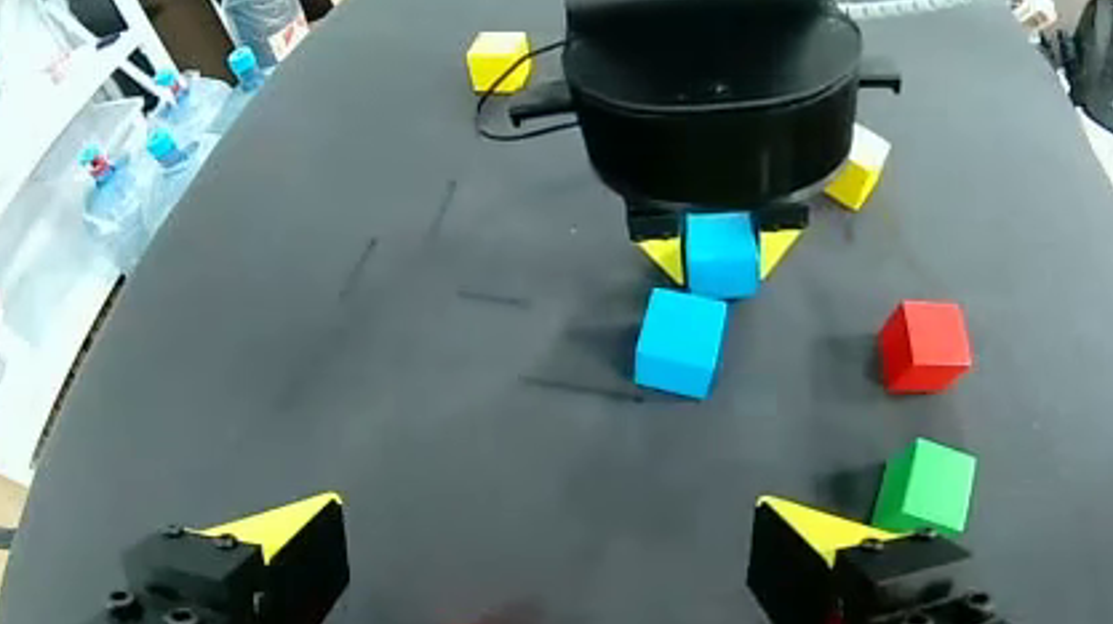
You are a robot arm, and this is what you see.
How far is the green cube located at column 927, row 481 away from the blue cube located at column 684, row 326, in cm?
Just about 11.1 centimeters.

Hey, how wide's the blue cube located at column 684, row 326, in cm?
My estimate is 3.0 centimeters.

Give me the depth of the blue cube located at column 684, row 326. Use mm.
I'd say 207 millimeters.

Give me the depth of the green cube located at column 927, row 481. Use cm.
That's 16.0 centimeters.

